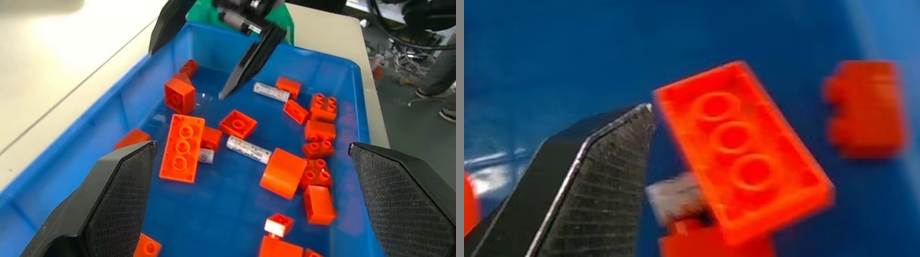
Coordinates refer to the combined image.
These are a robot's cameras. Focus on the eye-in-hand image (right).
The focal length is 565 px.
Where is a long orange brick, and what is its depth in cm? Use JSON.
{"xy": [742, 153], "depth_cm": 15.5}
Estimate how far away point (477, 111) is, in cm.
17.6
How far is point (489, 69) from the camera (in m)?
0.183
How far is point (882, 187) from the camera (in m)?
0.176
